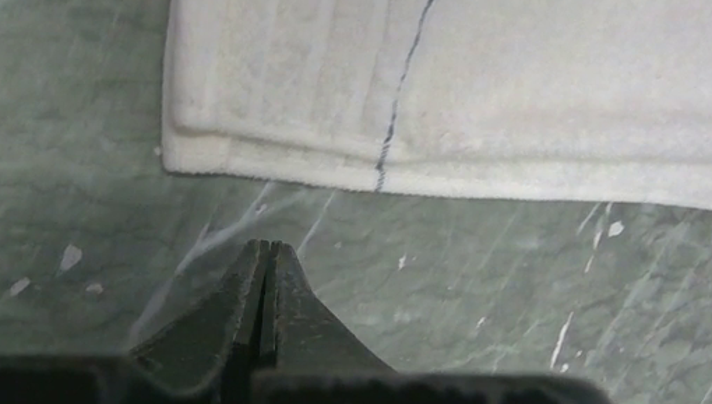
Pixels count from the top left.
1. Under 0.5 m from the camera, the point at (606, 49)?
Yes
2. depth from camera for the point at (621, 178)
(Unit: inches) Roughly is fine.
9 in
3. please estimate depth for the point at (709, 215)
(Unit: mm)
290 mm
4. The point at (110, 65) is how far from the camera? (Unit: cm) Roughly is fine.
13 cm
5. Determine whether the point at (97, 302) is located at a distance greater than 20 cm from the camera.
No
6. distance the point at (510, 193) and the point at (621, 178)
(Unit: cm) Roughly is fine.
6 cm
